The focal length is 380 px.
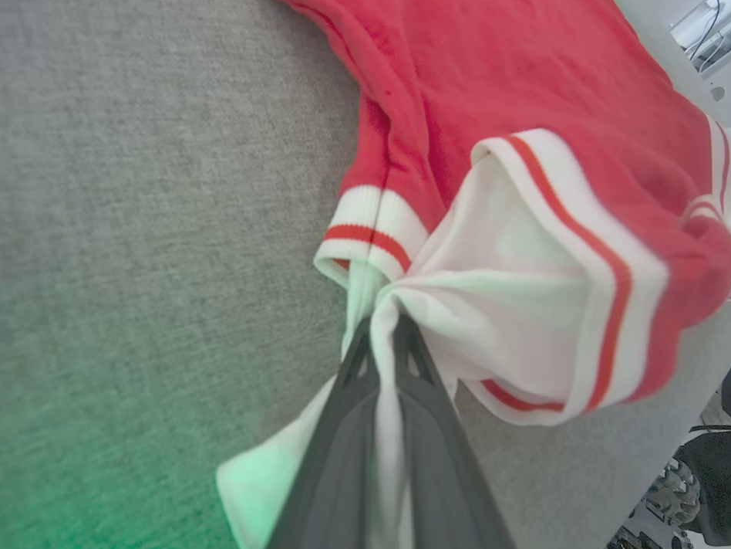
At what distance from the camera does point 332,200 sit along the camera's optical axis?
4.33 inches

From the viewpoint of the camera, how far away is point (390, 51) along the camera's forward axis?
11.7 cm

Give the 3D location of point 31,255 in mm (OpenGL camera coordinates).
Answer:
(-66, 4, -78)

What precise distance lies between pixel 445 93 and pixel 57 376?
13.3 cm

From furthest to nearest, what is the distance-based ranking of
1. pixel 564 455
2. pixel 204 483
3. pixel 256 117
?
1. pixel 564 455
2. pixel 256 117
3. pixel 204 483

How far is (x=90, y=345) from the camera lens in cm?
7.9

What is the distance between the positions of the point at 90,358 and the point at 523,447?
0.129 m

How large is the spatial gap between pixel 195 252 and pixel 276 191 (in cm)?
2.6

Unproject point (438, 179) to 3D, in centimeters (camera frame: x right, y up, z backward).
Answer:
(2.3, 3.0, -11.7)

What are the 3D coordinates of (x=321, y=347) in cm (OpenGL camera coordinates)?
(-1.1, -1.9, -9.9)

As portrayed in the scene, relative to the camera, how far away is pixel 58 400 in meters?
0.075

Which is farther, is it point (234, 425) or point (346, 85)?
point (346, 85)

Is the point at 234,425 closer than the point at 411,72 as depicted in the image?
Yes

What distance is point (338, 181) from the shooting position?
0.112 meters

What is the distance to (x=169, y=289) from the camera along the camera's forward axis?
0.087 meters

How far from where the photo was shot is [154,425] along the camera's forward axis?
0.080 metres

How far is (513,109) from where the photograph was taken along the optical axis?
5.86 inches

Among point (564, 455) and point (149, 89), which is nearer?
point (149, 89)

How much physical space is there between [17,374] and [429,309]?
0.267ft

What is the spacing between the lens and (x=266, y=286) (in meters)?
0.096

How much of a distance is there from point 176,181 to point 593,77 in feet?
0.703

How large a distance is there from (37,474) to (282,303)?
0.180 ft

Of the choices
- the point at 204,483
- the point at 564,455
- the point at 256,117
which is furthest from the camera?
the point at 564,455
